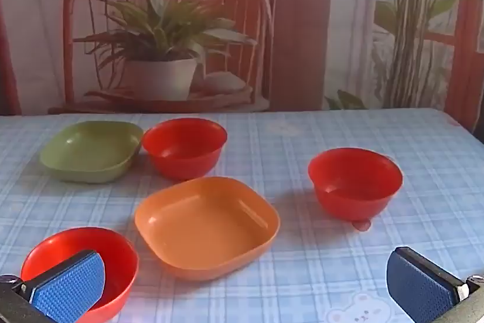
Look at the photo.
### Centring the red bowl at (120, 261) horizontally in the frame: does it need to travel right or left?
[A] right [B] left
[A] right

### Pretend the robot grabs the red bowl at (120, 261) and brings it to the orange plate at (205, 226). Does the gripper carry it left or right in the frame?
[A] right [B] left
[A] right

### Can you tell me if the orange plate at (205, 226) is too wide for a gripper that opens to 4 inches?
[A] Yes [B] No
[A] Yes

